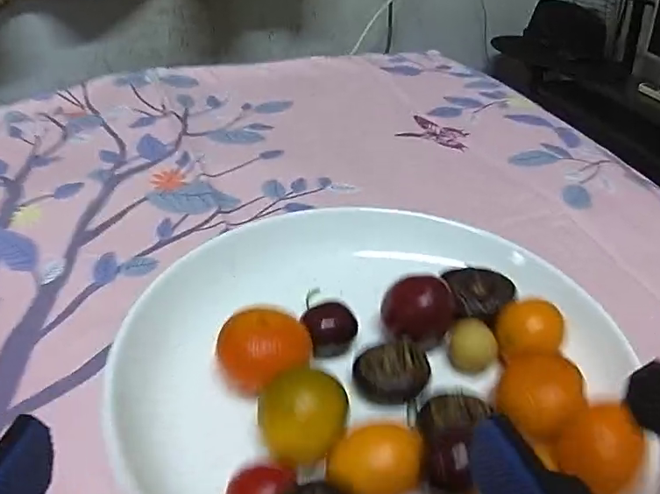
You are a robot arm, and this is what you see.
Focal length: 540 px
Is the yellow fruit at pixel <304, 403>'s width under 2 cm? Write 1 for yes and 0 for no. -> 0
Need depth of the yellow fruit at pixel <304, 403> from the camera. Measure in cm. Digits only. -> 20.1
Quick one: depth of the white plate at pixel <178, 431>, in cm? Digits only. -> 22.8
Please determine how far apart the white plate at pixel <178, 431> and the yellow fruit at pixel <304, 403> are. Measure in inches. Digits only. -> 2.5
